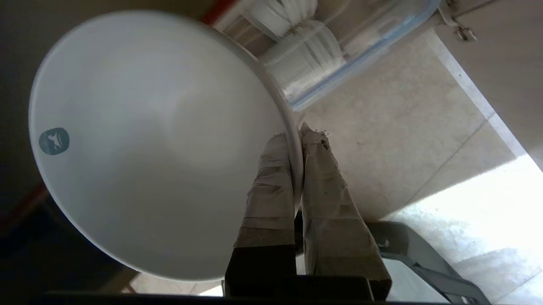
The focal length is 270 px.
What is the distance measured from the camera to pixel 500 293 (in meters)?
0.685

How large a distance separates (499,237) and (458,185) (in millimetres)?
164

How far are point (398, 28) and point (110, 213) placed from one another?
13.57 inches

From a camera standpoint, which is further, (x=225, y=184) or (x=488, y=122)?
(x=488, y=122)

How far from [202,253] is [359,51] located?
0.308m

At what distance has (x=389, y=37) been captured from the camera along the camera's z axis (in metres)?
0.326

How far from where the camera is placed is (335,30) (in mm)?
346

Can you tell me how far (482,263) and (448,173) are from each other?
0.866ft

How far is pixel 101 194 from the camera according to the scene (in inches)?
5.23

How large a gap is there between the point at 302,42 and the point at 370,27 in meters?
0.086

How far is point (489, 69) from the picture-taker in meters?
0.408

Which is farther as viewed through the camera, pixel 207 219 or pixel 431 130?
pixel 431 130

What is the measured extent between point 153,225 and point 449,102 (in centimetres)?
63.3

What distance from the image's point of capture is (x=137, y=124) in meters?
0.137

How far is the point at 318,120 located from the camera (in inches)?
25.96

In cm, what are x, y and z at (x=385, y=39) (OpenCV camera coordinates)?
(13.7, -14.0, 32.8)

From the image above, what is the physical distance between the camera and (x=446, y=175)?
62.1 centimetres

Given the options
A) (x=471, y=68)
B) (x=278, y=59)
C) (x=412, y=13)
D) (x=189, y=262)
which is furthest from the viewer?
(x=471, y=68)

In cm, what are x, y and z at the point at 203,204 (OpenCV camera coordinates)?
(-3.6, 2.6, 14.2)

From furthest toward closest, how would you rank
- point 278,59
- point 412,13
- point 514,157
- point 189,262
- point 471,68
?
1. point 514,157
2. point 471,68
3. point 278,59
4. point 412,13
5. point 189,262

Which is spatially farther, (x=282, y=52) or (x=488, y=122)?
(x=488, y=122)

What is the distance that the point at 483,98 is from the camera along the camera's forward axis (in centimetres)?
55.2

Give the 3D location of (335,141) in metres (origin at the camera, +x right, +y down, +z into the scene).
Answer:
(0.155, -0.032, 0.666)
